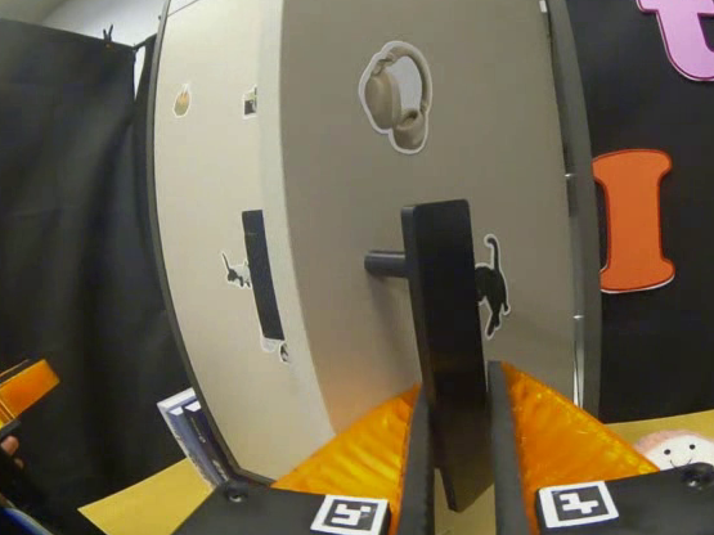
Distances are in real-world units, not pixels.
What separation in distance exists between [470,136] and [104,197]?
963mm

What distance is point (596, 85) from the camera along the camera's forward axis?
16.81 inches

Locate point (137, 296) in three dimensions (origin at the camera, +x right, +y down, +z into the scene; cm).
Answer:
(-52.6, 9.6, 87.8)

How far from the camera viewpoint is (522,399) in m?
0.121

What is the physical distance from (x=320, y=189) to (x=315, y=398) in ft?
0.251

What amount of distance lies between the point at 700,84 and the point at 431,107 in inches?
19.75

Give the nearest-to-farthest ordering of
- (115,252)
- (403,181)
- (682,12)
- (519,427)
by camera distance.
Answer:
1. (519,427)
2. (403,181)
3. (682,12)
4. (115,252)

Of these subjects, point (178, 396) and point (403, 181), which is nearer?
point (403, 181)

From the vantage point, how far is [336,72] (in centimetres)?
12.4

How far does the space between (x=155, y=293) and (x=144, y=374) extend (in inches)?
9.13

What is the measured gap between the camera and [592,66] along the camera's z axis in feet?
1.381

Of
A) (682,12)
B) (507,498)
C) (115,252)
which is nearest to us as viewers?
(507,498)

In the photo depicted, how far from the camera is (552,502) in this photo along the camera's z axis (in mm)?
67

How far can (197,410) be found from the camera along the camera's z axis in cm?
39.4

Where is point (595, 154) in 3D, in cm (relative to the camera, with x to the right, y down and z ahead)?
(31.1, -16.4, 45.7)

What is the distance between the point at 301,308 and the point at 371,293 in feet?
0.089

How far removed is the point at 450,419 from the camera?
125 millimetres

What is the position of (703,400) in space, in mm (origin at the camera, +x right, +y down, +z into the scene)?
(508, 271, 446)

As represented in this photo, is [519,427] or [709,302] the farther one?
[709,302]

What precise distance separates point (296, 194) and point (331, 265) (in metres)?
0.028

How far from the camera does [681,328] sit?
1.464ft

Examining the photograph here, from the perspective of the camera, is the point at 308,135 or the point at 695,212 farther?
the point at 695,212

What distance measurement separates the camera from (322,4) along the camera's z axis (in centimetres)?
11.5
